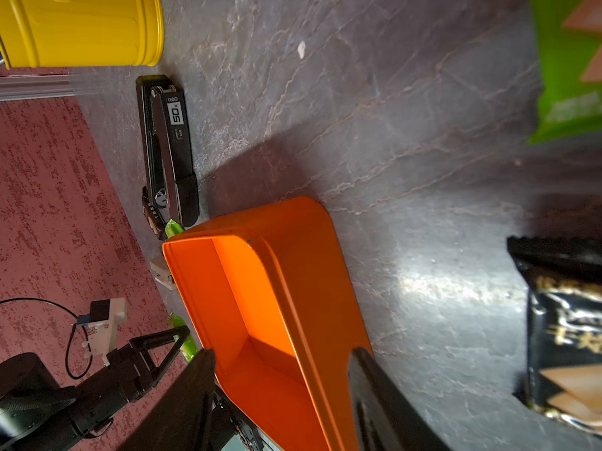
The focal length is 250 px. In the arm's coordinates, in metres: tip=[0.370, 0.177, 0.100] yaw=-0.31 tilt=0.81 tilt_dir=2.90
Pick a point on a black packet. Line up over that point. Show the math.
Black packet: at (567, 284)
Going straight down, the gripper lands at: (389, 260)
Gap right in the image ≈ 0.061 m
Gap up in the image ≈ 0.033 m, ignoring height (the point only appears below the landing spot because of the viewpoint)
Image right, in the arm's axes = (cos(yaw), sin(yaw)) = (cos(-0.31), sin(-0.31)) = (0.952, -0.305)
Image up, in the arm's axes = (-sin(yaw), cos(yaw)) = (0.305, 0.952)
Move = gap right × image right + gap up × image up = 0.061 × (0.952, -0.305) + 0.033 × (0.305, 0.952) = (0.068, 0.013) m
New position = tip + move = (0.370, 0.177) + (0.068, 0.013) = (0.438, 0.190) m
Distance to move = √(0.068² + 0.013²) = 0.069 m
Lined up to begin with (within 0.02 m)? 0.069 ≥ 0.02, so no
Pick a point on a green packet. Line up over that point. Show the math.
Green packet: at (574, 113)
Going straight down, the gripper lands at: (389, 260)
Gap right in the image ≈ 0.044 m
Gap up in the image ≈ 0.080 m
Image right, in the arm's axes = (cos(yaw), sin(yaw)) = (cos(-0.31), sin(-0.31)) = (0.952, -0.305)
Image up, in the arm's axes = (-sin(yaw), cos(yaw)) = (0.305, 0.952)
Move = gap right × image right + gap up × image up = 0.044 × (0.952, -0.305) + 0.080 × (0.305, 0.952) = (0.066, 0.063) m
New position = tip + move = (0.370, 0.177) + (0.066, 0.063) = (0.436, 0.240) m
Distance to move = √(0.066² + 0.063²) = 0.091 m
Lined up to begin with (within 0.02 m)? 0.091 ≥ 0.02, so no
